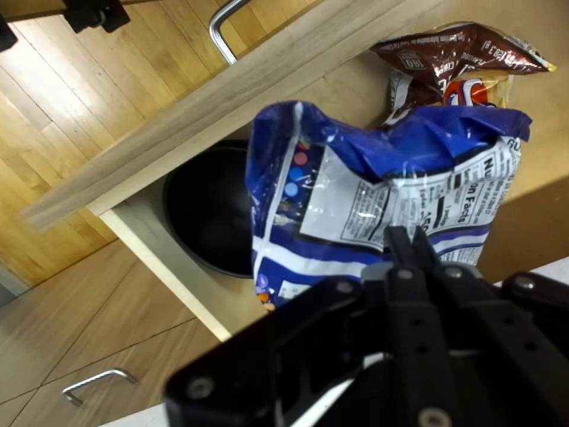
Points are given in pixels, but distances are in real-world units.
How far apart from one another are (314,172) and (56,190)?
211 mm

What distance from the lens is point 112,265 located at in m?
1.090

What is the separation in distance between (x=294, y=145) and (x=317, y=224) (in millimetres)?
32

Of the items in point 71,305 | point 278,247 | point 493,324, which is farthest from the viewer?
point 71,305

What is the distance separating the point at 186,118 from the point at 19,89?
1.131 meters

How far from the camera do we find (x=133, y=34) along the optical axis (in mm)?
1045

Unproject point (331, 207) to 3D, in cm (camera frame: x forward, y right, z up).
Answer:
(16.6, 1.8, 0.2)

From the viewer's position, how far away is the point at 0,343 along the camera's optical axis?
112.8cm

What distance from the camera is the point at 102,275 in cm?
107.2

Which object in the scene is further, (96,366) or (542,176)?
(96,366)

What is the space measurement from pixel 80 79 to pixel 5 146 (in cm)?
33.5

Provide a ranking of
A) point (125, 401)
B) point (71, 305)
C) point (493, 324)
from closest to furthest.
point (493, 324), point (125, 401), point (71, 305)

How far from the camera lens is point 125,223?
1.100ft

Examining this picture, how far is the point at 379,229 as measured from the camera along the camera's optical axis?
16.8 cm

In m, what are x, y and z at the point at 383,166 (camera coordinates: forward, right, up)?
(0.157, 0.036, 0.017)

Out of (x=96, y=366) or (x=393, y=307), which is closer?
(x=393, y=307)

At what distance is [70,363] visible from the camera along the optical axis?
717 millimetres

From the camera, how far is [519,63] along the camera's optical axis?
241mm

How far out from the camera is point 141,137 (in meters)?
0.272

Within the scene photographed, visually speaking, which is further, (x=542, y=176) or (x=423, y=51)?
(x=542, y=176)

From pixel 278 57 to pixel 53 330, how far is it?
2.952 ft

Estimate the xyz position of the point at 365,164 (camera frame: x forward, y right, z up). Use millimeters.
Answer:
(158, 30, 18)

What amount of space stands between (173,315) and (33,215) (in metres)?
0.338
